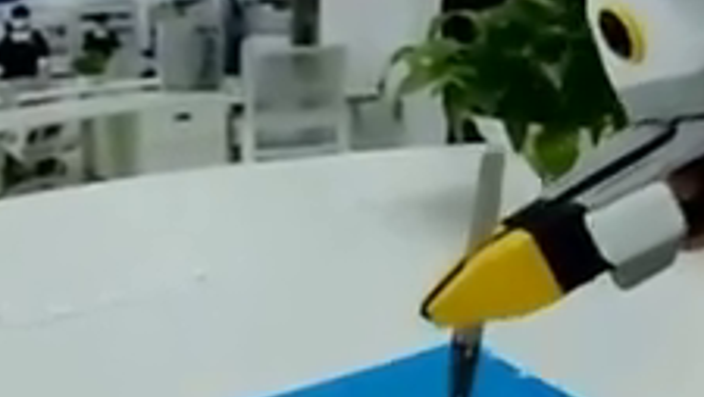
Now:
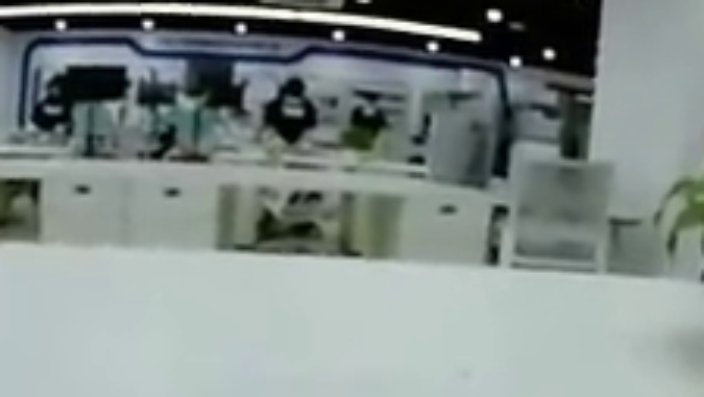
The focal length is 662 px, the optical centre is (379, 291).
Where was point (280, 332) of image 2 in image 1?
[19, 277]
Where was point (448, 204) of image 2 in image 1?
[183, 111]
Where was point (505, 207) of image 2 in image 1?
[241, 105]
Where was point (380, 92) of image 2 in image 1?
[107, 12]
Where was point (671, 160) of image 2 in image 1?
[404, 33]
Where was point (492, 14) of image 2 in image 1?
out of view
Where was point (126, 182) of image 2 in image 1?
out of view
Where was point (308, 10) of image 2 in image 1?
out of view
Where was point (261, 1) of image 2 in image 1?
out of view
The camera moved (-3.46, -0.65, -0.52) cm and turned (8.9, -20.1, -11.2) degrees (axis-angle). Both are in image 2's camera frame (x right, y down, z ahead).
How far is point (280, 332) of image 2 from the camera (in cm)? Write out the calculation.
Same point in image 1: (19, 277)
Lens distortion: too large to triangulate
Estimated depth ≈ 72.4 cm
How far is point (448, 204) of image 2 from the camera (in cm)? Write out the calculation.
Same point in image 1: (183, 111)
Lens distortion: too large to triangulate
Estimated depth ≈ 288.9 cm
